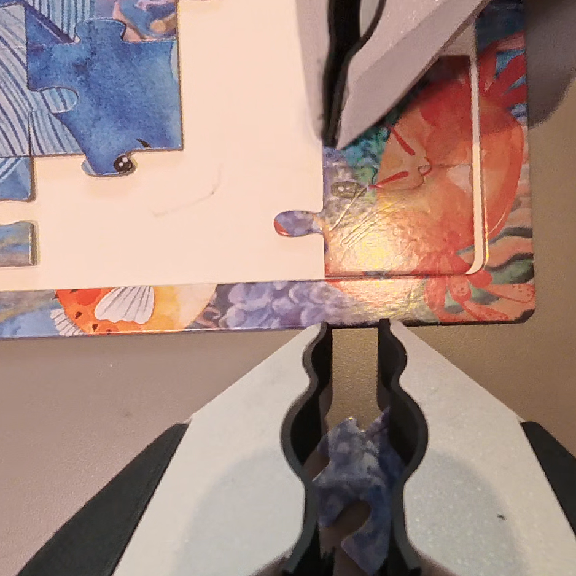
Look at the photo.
**Question:** Compute the depth of the surface at (570, 419) in camera coordinates.
**Answer:** Close to 13.6 cm.

**Question:** Compute the depth of the surface at (513, 487) in camera coordinates.
**Answer:** Close to 7.1 cm.

**Question:** Compute the depth of the puzzle tray at (177, 306) in camera coordinates.
**Answer:** Close to 16.3 cm.

